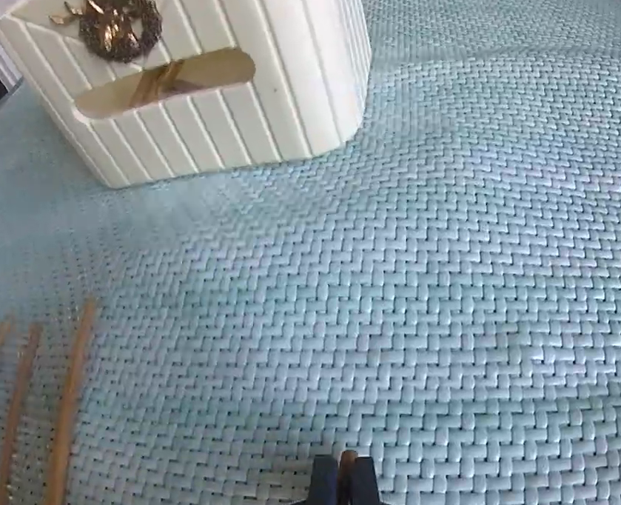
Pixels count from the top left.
**distance camera the spot at pixel 48,266
I need it in centimeters.**
The depth is 23 cm.

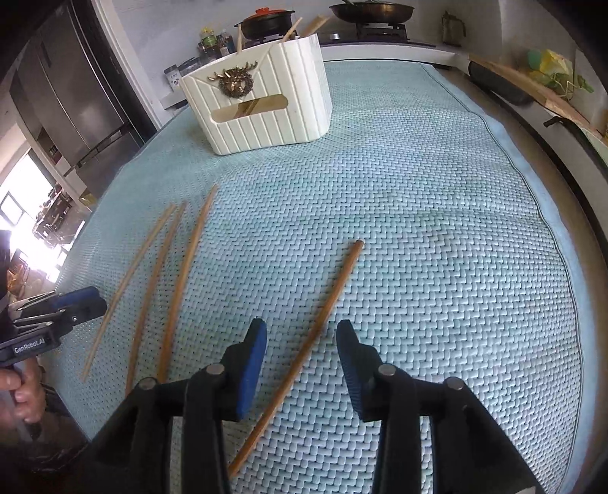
**distance camera the spot at pixel 131,205
I need it in centimeters.**
The depth is 29 cm.

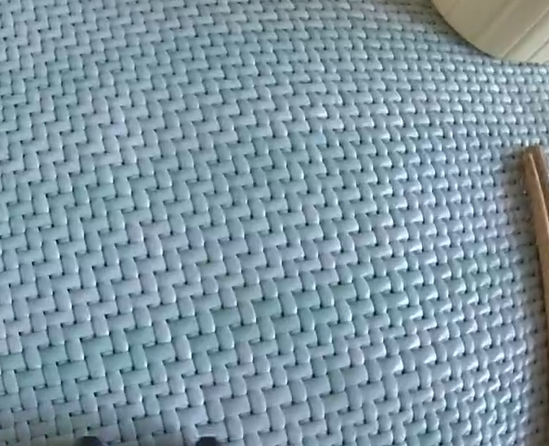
**distance camera the spot at pixel 347,7
I need it in centimeters.**
The depth is 17 cm.

